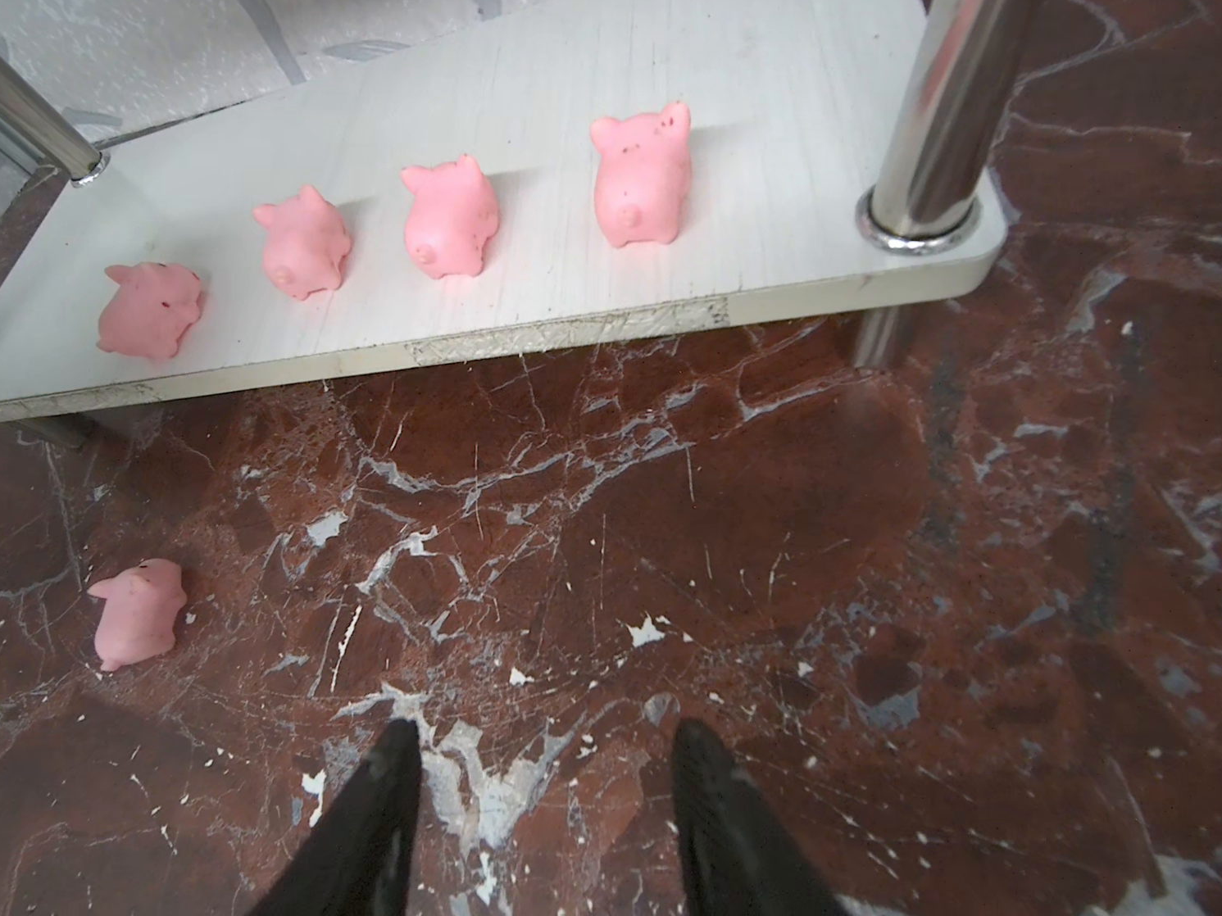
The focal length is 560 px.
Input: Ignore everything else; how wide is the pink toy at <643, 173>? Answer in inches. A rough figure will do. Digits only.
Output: 1
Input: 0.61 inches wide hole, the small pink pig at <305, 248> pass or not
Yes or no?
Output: no
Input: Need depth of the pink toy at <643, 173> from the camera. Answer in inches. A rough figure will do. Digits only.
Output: 7
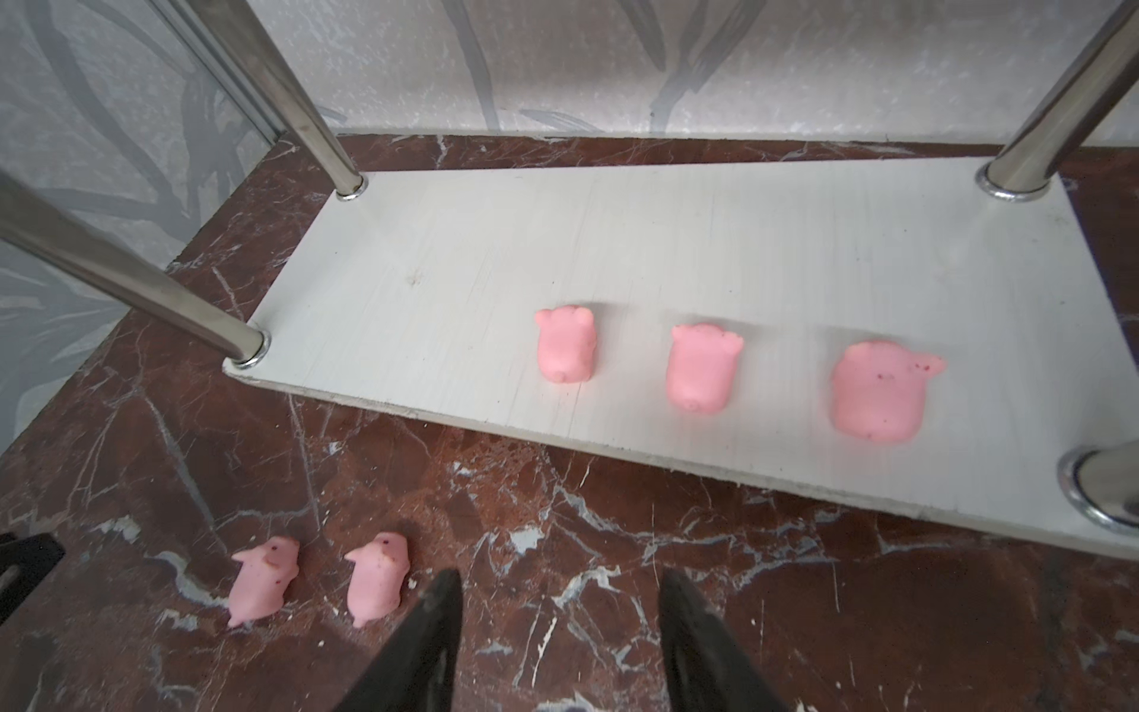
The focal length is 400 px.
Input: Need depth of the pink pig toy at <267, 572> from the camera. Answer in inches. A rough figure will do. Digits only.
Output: 10
